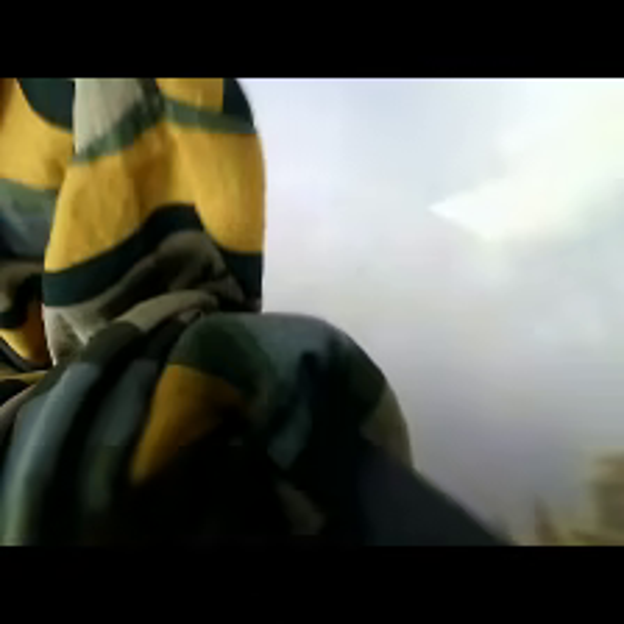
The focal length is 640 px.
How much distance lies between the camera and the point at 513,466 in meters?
0.154
